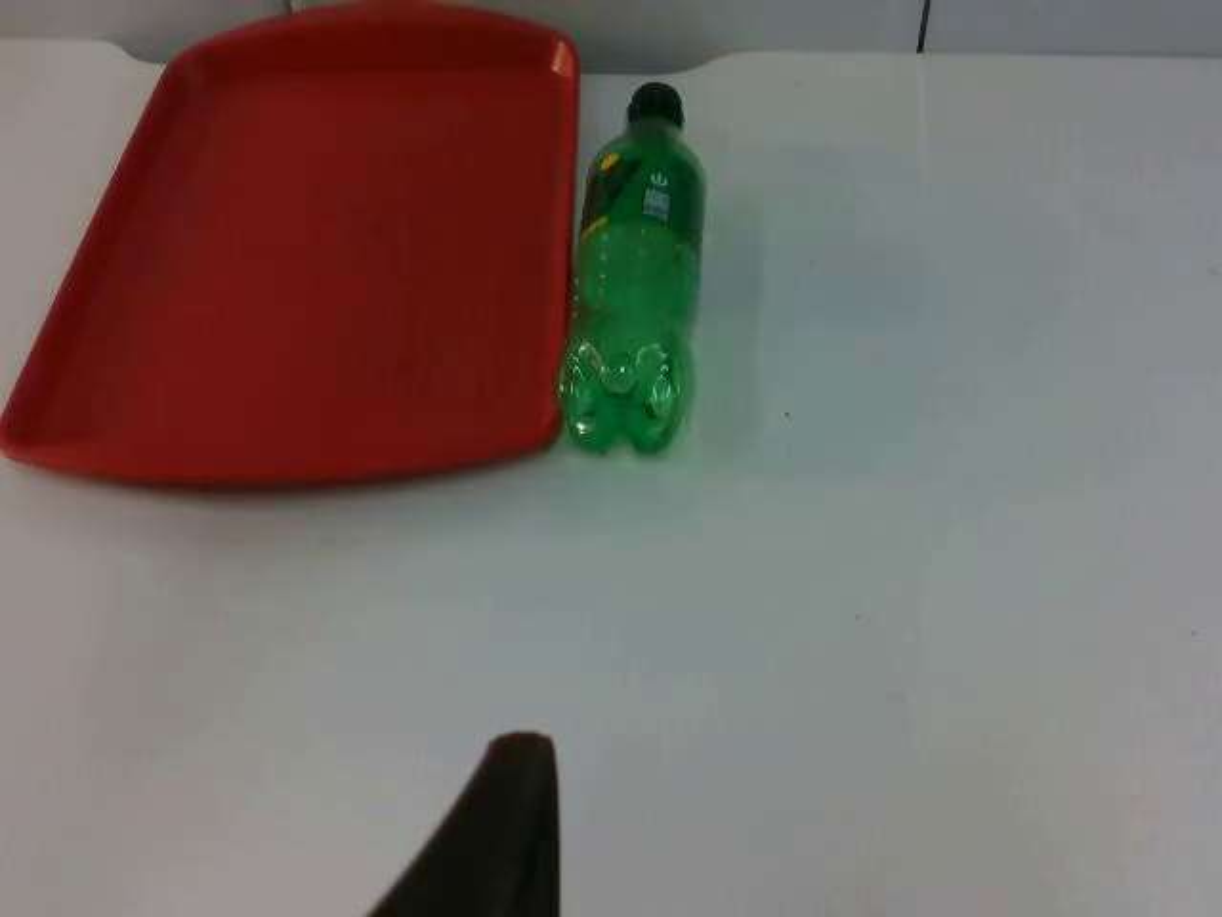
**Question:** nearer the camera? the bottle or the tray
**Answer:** The bottle

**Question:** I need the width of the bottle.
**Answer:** Approx. 5.8 cm

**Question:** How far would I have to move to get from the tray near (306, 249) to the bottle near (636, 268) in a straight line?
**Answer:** Approx. 20.5 cm

